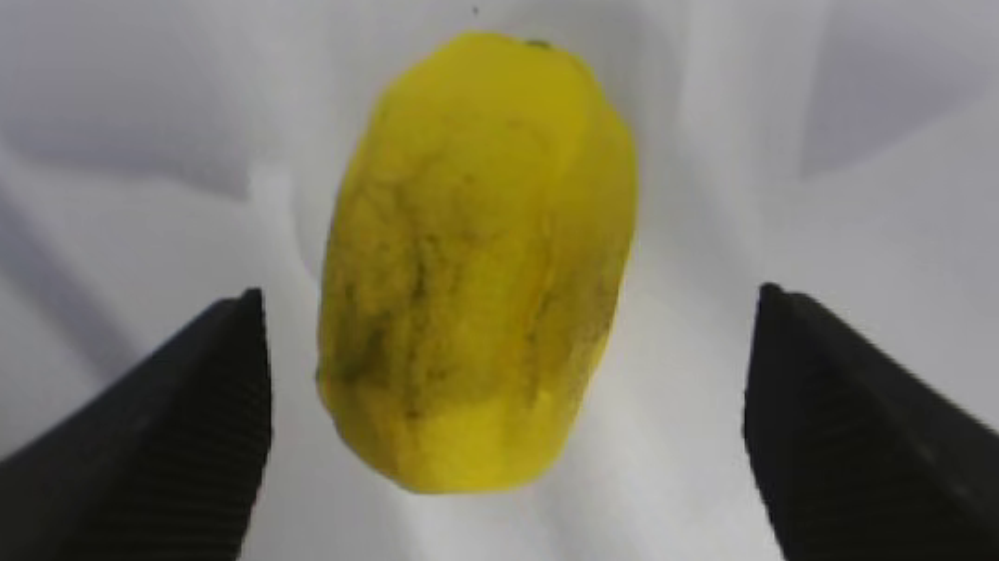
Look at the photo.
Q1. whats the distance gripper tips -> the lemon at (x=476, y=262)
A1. 0.016 meters from the fingertips.

